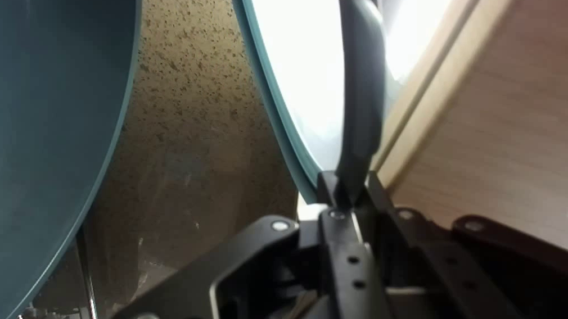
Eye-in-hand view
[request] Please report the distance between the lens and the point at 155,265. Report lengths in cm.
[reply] The depth is 80.8 cm.
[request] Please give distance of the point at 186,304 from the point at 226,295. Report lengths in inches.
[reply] approx 0.4 in
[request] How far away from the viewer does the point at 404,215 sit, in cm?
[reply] The camera is 13.0 cm from the point at 404,215.
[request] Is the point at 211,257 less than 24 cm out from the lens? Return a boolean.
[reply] True
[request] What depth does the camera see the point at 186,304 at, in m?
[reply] I'd say 0.090 m.
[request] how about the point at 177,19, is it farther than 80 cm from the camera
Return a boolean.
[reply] False
